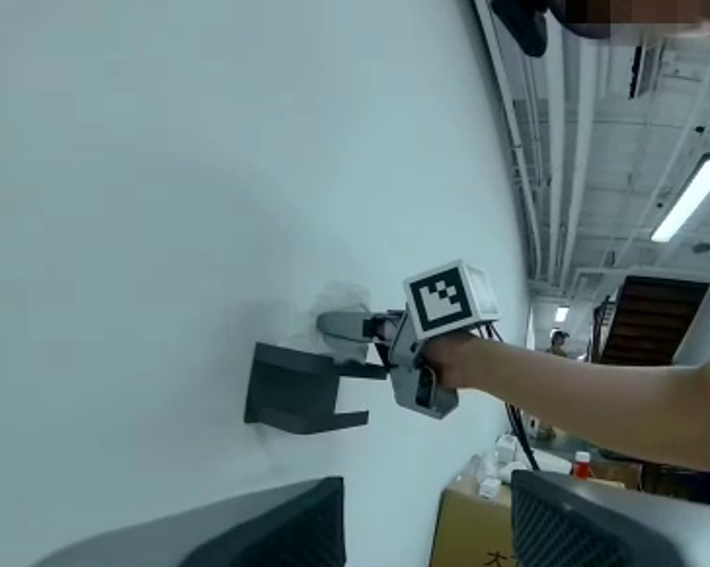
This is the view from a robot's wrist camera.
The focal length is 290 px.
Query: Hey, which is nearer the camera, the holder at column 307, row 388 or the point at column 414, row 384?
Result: the point at column 414, row 384
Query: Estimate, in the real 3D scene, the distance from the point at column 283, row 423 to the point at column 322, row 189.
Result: 36.6 cm
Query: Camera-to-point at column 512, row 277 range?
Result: 220.3 cm
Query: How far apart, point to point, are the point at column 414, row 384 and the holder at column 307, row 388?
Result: 21.9 cm
